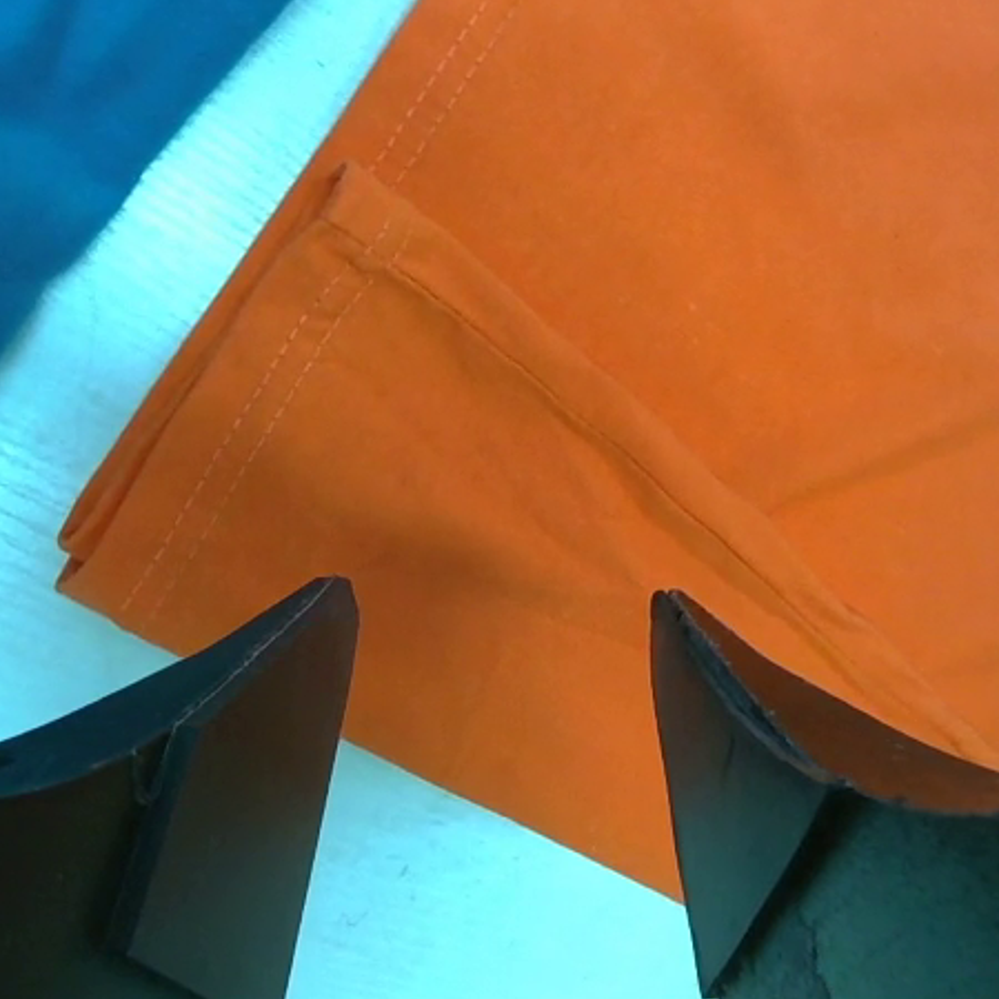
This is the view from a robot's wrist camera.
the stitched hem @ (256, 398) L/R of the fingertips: left
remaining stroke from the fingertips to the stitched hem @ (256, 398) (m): 0.05
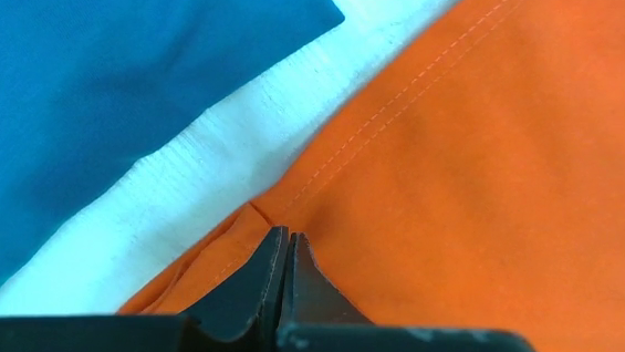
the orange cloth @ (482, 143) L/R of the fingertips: right
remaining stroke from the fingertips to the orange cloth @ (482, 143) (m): 0.05
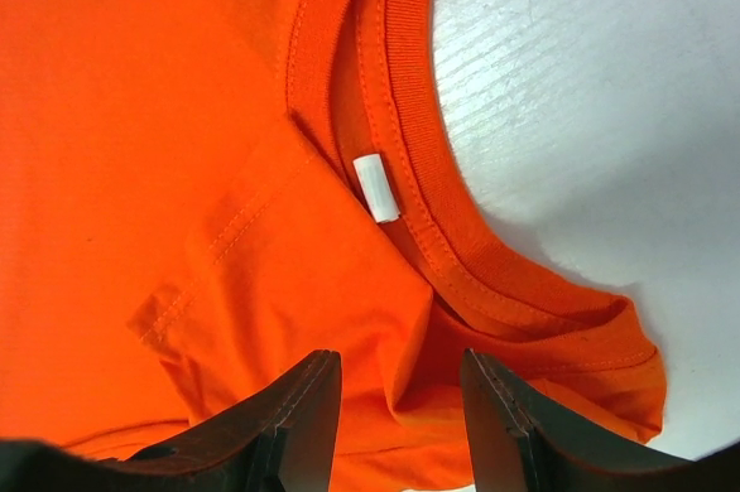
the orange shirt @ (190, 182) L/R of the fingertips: left
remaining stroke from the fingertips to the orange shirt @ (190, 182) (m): 0.10
